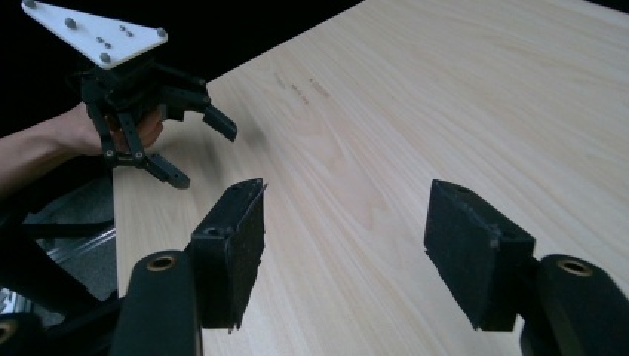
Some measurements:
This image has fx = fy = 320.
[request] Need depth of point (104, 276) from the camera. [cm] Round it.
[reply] I'd say 112 cm.
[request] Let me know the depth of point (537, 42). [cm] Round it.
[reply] Approximately 35 cm.
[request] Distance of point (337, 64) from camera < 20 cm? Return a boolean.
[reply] False
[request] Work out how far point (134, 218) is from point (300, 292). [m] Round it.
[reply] Close to 0.22 m.
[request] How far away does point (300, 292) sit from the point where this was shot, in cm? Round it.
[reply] Roughly 26 cm.
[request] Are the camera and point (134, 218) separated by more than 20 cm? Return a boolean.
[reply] True
